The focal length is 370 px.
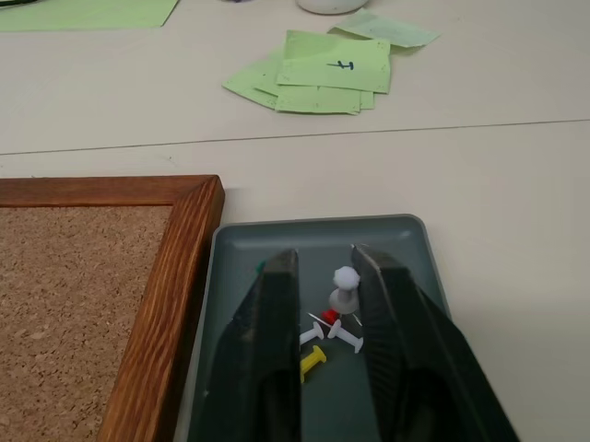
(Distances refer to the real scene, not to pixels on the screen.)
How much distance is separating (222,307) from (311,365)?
43 millimetres

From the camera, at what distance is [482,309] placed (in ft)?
0.477

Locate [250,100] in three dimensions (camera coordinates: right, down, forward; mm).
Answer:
(-28, -85, 254)

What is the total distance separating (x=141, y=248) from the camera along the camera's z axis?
0.162m

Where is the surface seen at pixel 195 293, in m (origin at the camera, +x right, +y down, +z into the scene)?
(-0.039, 0.030, 0.150)

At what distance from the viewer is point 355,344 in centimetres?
13.4

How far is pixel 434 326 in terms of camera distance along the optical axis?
6.4cm

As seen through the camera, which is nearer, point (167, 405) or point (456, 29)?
point (167, 405)

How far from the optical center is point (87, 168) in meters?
0.218

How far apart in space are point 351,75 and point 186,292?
19.8cm

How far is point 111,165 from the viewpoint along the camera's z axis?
0.219m

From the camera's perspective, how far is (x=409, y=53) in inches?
11.09

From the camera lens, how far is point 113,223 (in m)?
0.172

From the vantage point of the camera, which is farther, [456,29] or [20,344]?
[456,29]

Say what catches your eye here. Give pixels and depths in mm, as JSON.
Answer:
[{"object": "dark grey tray", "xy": [410, 253], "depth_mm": 157}, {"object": "pale-headed pushpin", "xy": [346, 288], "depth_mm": 90}]

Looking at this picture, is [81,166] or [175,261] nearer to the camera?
[175,261]

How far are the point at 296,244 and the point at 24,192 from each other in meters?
0.147
